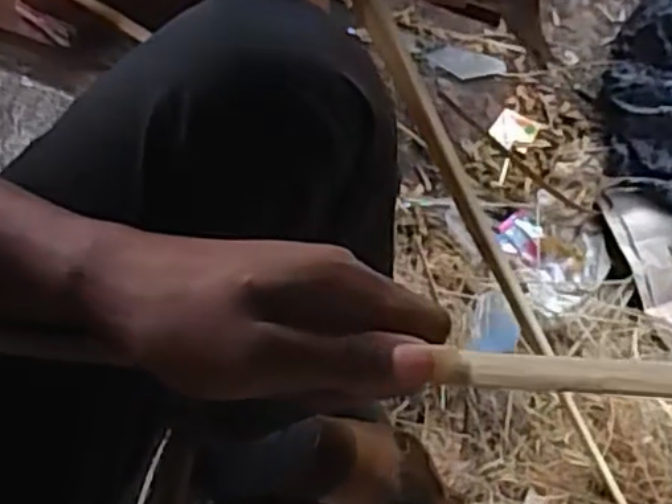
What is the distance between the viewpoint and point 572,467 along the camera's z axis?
3.700ft

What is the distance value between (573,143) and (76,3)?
0.870 meters

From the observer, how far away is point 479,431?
118.0 cm

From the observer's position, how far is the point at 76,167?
1.235 feet

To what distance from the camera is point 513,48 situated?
4.855ft

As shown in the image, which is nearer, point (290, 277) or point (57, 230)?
point (290, 277)

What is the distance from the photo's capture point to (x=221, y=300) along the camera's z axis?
0.918 feet

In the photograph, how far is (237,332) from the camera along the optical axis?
0.276m

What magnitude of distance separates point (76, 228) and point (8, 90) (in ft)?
1.668

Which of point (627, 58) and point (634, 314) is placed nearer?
point (634, 314)

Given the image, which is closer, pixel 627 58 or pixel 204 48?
pixel 204 48

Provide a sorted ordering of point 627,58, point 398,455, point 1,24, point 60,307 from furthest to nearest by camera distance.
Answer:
1. point 627,58
2. point 1,24
3. point 398,455
4. point 60,307

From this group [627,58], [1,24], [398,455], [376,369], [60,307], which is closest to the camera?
[376,369]

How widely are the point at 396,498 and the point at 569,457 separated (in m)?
0.531

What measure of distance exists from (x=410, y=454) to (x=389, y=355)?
44.9 cm

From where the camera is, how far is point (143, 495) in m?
0.586

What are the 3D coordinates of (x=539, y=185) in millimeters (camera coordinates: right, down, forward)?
(333, -108, 1370)

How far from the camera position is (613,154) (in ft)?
4.490

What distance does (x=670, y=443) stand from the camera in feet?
3.689

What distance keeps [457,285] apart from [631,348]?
280 millimetres

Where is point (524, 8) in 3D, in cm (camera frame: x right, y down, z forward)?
(19.0, -24.6, 84.4)

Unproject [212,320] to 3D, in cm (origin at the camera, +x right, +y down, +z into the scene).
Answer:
(-4.0, 2.2, 28.0)

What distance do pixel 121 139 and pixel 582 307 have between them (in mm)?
1037
